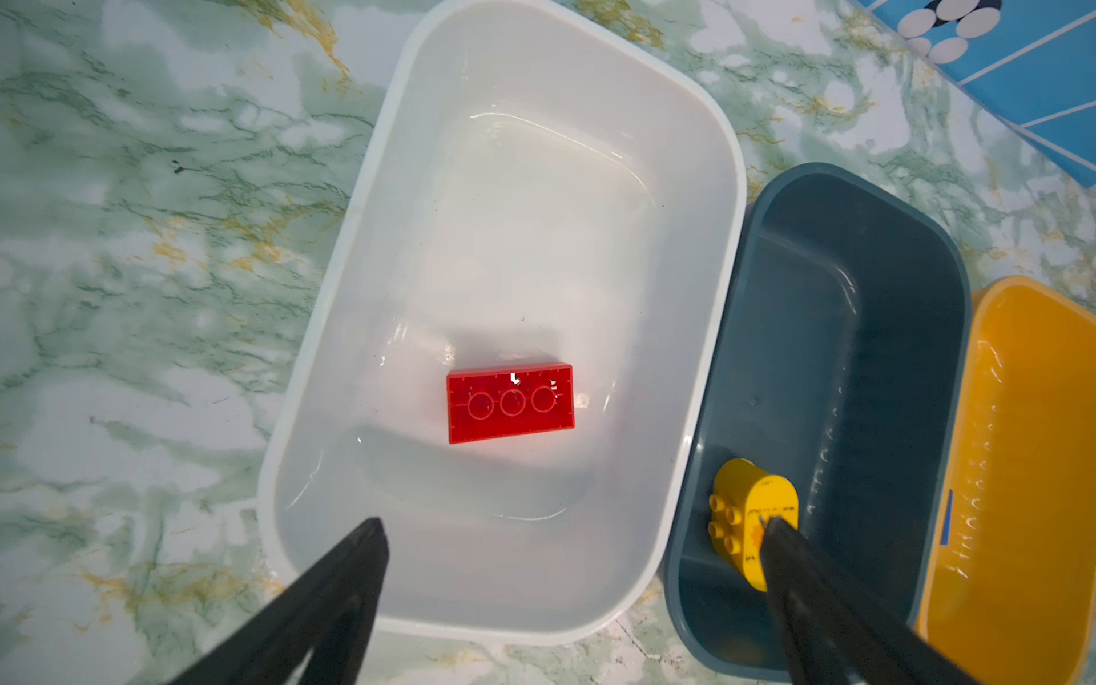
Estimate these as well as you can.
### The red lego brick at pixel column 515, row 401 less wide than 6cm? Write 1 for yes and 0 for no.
1

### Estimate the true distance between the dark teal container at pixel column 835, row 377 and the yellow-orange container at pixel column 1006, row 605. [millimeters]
211mm

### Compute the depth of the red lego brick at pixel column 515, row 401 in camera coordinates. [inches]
7.8in

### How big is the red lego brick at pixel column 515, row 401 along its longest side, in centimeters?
6.4cm

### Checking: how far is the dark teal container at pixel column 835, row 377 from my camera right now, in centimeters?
28.0cm

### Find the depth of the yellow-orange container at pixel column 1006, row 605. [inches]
11.3in

